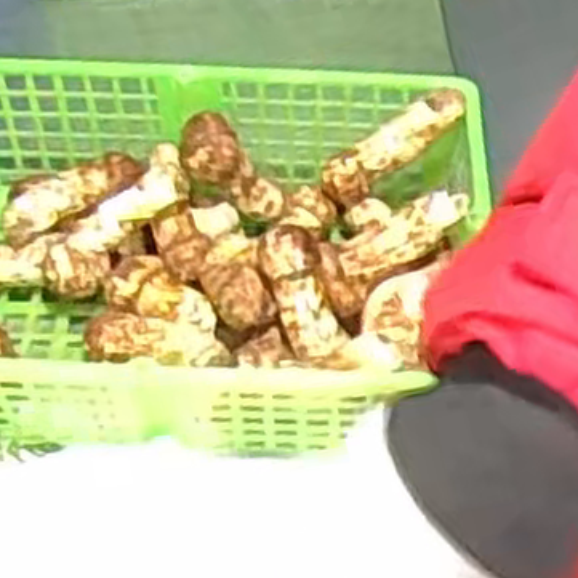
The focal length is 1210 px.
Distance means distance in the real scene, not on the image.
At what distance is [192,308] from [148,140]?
12.5cm

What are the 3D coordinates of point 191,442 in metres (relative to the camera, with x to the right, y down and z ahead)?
(-0.054, 0.085, 0.668)

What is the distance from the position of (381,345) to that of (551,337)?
258 millimetres

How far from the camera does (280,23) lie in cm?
88.8

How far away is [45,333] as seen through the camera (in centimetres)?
71.9

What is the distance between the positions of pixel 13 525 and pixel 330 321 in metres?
0.209

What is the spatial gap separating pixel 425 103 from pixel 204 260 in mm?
155

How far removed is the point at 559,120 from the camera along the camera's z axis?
1.359 ft

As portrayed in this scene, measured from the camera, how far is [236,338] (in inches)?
25.88

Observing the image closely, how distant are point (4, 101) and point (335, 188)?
0.684ft

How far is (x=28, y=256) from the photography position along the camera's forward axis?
717 millimetres

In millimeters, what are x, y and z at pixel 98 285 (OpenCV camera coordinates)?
(-108, -2, 693)

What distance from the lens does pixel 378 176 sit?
71.5 centimetres

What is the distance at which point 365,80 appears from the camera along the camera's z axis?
0.693m

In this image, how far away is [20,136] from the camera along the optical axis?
2.489 ft

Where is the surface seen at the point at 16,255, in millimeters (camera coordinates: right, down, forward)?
(-160, -20, 719)

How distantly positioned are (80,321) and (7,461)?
0.318 feet

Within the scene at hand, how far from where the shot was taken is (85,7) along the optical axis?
89.8cm
